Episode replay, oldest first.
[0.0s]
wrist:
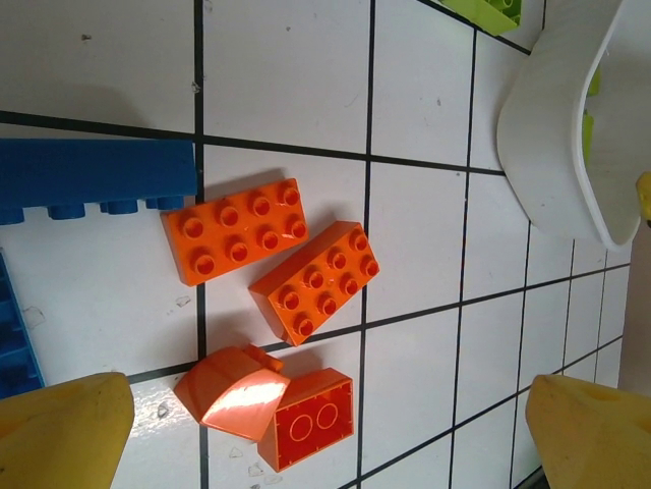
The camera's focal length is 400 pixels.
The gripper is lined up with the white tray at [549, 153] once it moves 5.9 inches to the right and 0.3 inches up.
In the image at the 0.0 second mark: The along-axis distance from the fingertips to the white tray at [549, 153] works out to 8.0 inches.
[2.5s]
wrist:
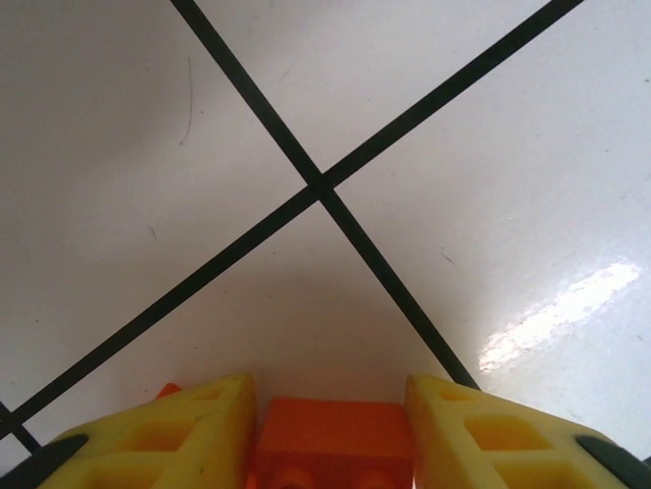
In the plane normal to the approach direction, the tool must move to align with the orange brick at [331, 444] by 0.0 inches to the right and 0.1 inches down.
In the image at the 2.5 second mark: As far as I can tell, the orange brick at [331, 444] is 3.3 inches from the camera.
